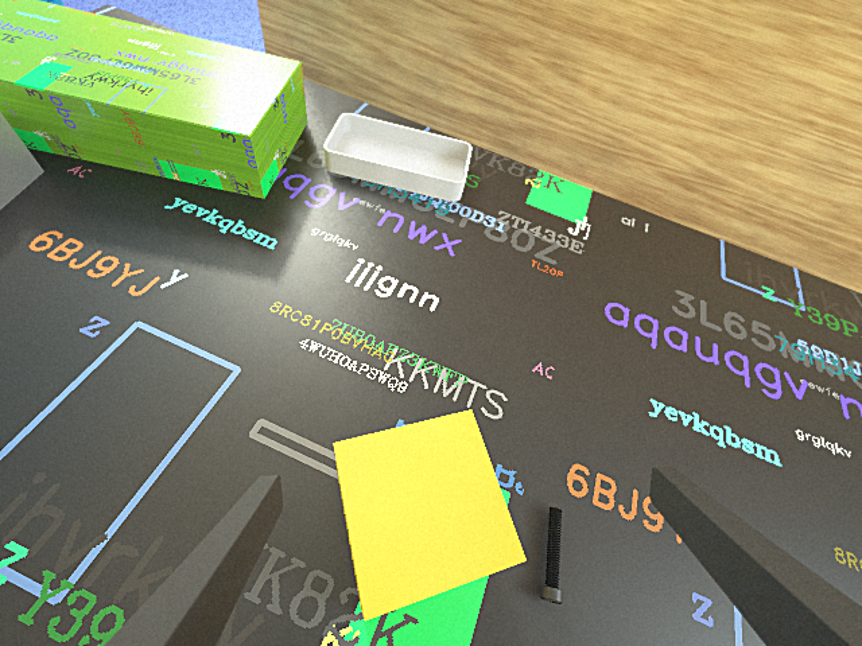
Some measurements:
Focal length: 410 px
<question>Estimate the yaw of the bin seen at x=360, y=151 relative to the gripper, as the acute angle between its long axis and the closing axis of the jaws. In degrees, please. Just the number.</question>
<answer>11</answer>
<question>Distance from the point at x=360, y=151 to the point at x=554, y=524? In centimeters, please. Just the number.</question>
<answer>28.0</answer>
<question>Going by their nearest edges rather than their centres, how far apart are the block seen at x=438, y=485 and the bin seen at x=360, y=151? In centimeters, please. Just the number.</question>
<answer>18.2</answer>
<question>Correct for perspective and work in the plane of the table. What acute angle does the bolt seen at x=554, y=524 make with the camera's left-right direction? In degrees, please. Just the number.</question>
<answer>77</answer>
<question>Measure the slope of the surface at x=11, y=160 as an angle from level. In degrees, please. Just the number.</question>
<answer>90</answer>
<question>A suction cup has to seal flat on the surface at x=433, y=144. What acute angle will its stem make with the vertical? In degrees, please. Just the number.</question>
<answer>88</answer>
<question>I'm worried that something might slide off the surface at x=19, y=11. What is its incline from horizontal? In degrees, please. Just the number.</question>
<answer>0</answer>
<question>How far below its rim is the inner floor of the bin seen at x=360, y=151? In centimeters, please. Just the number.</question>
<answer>1.5</answer>
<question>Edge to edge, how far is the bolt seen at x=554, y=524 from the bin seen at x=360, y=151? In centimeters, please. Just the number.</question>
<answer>21.1</answer>
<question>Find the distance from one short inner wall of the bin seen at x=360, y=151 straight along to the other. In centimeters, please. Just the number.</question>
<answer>9.9</answer>
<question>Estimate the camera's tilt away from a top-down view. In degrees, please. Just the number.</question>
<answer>34</answer>
